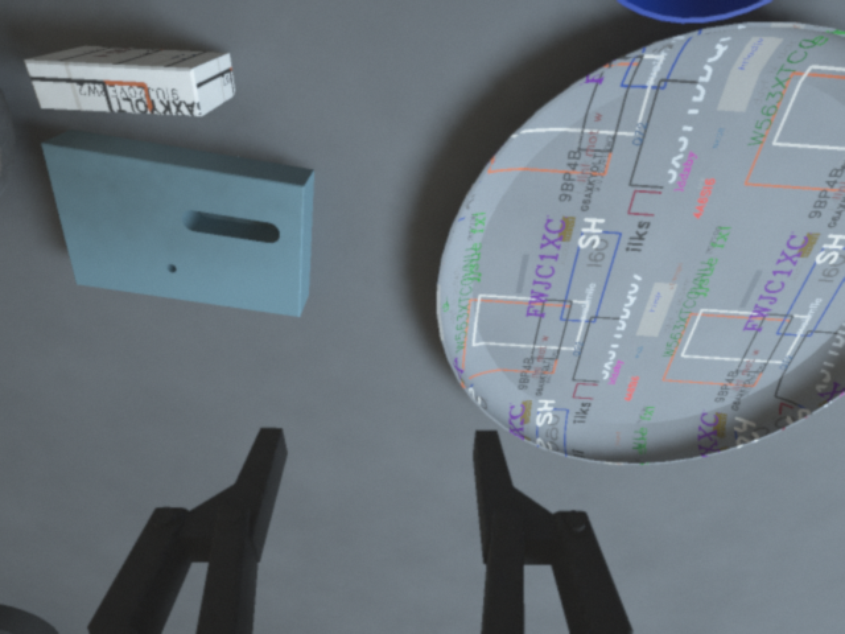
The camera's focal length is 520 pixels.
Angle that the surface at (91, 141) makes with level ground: 90°
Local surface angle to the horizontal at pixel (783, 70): 22°
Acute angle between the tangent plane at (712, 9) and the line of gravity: 29°
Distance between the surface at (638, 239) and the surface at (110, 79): 20.2 centimetres
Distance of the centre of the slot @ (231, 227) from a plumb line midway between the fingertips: 7.1 centimetres
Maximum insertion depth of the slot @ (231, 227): 1.4 centimetres
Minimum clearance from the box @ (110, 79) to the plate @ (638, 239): 9.3 centimetres
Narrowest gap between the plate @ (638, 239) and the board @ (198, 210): 5.7 centimetres
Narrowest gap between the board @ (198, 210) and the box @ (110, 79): 1.8 centimetres
